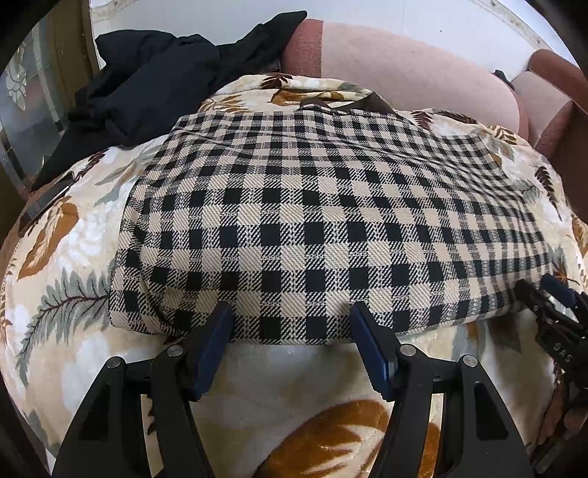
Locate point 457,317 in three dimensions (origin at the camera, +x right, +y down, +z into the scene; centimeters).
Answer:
(12.1, 5.3, 12.6)

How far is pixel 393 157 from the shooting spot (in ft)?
0.65

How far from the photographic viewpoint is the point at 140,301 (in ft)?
0.39

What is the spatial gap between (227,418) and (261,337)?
0.05 meters

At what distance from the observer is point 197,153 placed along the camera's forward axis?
0.591 feet

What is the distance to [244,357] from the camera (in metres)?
0.12

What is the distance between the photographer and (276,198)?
14.5 centimetres

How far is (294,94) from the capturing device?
380 millimetres

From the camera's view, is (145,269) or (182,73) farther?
(182,73)

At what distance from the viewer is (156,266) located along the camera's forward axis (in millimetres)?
131

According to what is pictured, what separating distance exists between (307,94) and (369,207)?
0.36 meters

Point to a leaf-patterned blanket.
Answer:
[74, 235]

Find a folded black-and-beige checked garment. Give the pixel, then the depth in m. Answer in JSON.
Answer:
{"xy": [312, 206], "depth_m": 0.144}

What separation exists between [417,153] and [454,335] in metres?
0.23

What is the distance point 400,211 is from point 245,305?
124 mm

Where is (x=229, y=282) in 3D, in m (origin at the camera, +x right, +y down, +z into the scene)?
(-0.037, 0.022, 0.131)

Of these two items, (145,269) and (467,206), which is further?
(467,206)

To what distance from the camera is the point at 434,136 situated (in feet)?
0.89

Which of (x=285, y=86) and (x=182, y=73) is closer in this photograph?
(x=182, y=73)
